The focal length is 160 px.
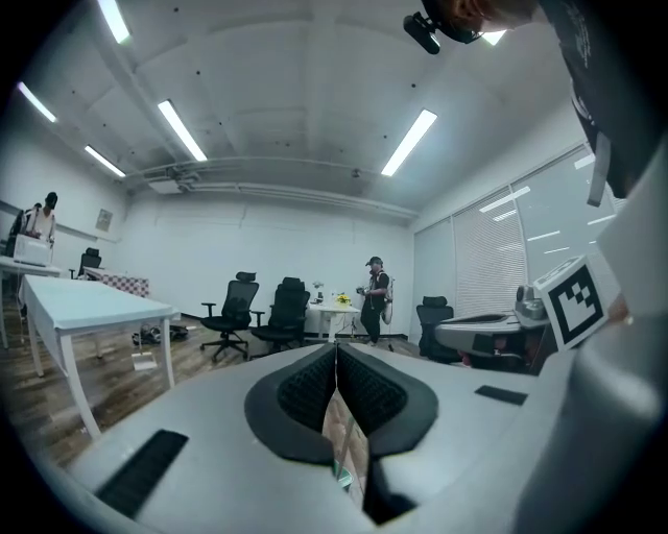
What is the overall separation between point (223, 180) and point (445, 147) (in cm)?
451.0

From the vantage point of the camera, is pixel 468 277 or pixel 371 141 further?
pixel 371 141

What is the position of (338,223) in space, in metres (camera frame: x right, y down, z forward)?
(0.065, -0.934, 3.348)

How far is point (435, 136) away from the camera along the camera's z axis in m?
1.916

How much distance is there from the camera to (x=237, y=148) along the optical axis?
2433 mm

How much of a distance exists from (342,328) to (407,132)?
3415 millimetres

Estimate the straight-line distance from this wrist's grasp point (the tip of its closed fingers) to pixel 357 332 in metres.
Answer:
3.326

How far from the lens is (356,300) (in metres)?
3.147

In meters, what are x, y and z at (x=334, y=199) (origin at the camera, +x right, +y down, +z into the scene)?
(-0.023, -1.298, 2.912)

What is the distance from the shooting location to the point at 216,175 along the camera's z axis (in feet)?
9.189

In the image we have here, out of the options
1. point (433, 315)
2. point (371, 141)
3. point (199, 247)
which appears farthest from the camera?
point (199, 247)

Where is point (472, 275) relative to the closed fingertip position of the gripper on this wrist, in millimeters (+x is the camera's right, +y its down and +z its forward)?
(1917, 77, 1708)

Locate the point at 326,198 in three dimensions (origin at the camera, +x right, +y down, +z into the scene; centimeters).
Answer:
(-18.4, -131.4, 289.6)

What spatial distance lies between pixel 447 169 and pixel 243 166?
13.248 feet

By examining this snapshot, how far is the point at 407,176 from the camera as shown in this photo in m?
2.879

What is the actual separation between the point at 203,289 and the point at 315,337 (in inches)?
98.91

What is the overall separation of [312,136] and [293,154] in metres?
0.660

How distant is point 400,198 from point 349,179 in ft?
4.301

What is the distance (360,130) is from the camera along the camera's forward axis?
7.560 ft

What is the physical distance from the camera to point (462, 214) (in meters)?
2.038

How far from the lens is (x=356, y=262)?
128.77 inches

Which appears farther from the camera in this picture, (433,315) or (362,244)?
(362,244)

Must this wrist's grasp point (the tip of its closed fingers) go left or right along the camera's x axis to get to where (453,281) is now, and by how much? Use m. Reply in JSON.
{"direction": "right", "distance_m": 1.862}

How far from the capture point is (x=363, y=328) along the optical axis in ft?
10.349

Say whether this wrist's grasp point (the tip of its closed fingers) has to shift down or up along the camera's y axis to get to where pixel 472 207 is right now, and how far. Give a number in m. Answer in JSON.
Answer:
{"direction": "up", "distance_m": 0.952}

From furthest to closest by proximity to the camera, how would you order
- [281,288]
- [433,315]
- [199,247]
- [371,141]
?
[199,247], [371,141], [281,288], [433,315]

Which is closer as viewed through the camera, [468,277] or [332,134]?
[468,277]
